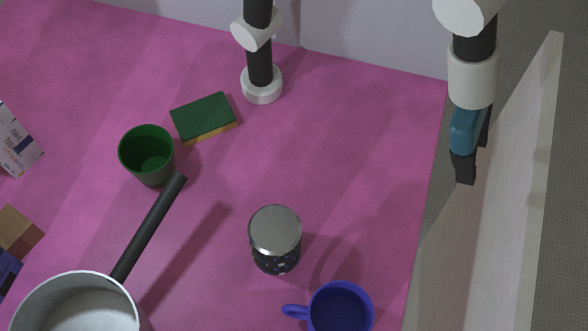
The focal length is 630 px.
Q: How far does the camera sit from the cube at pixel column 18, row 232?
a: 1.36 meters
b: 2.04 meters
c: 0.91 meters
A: c
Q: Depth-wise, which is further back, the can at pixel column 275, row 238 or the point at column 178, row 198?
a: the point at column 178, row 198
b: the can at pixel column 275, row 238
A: a
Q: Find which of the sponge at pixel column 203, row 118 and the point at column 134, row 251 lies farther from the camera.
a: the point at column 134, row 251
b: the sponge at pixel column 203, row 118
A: b
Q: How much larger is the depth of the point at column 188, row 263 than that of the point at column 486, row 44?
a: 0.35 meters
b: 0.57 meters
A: a
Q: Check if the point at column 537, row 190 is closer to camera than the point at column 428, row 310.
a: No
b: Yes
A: b
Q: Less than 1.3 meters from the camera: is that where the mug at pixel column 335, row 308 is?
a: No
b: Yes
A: b
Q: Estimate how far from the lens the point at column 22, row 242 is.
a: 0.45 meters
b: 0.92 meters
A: b
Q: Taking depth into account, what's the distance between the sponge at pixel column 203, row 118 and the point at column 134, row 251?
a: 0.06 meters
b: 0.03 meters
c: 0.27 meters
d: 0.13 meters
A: c
